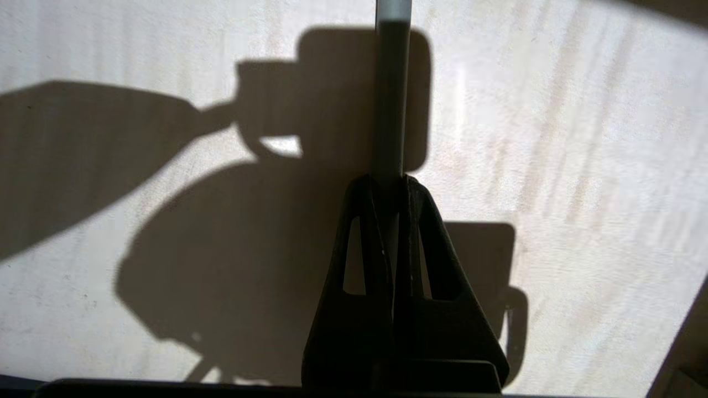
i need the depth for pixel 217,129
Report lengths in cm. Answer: approx. 11.4 centimeters
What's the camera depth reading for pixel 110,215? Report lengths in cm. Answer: approx. 11.9 centimeters
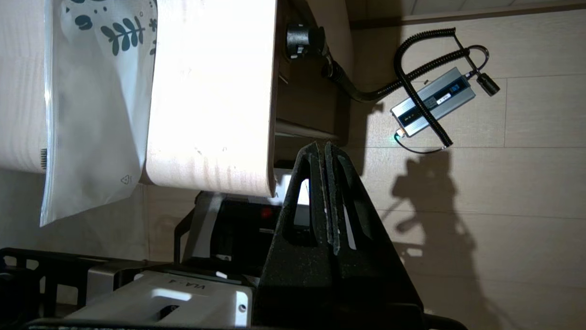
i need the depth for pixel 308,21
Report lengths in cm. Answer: approx. 33.2 centimeters
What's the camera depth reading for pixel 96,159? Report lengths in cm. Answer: approx. 26.0 centimeters
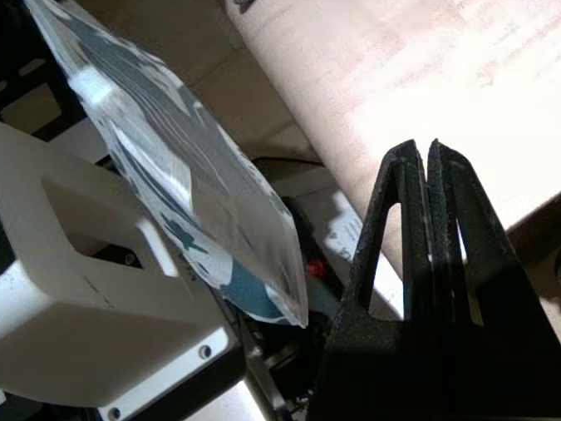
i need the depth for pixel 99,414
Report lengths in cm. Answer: approx. 52.5 centimeters
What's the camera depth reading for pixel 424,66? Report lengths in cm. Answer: approx. 33.6 centimeters
